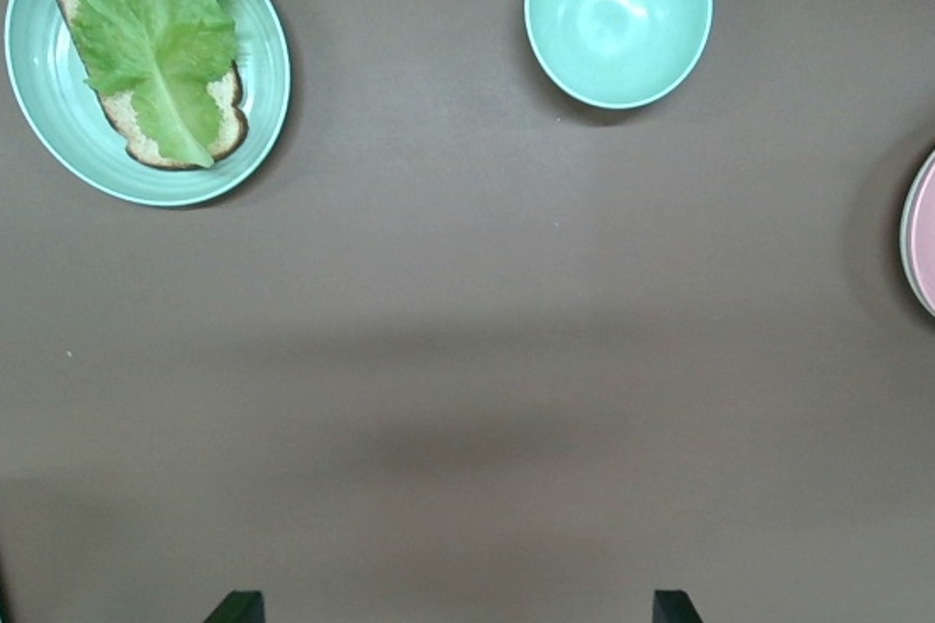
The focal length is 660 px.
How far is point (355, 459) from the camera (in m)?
0.579
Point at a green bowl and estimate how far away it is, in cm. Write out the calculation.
Pixel: (616, 11)
Opposite edges: (526, 25), (710, 25)
Apparent size = 710 - 526 = 184 px
True size ≈ 13.2 cm
Distance from the camera = focal length · true size / apparent size = 660 · 13.2 / 184 = 47.3 cm
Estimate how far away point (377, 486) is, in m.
0.587
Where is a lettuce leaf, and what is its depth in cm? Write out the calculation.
Pixel: (151, 31)
Opposite edges: (80, 54), (236, 54)
Apparent size = 236 - 80 = 156 px
True size ≈ 11.0 cm
Distance from the camera = focal length · true size / apparent size = 660 · 11.0 / 156 = 46.5 cm
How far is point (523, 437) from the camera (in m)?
0.585
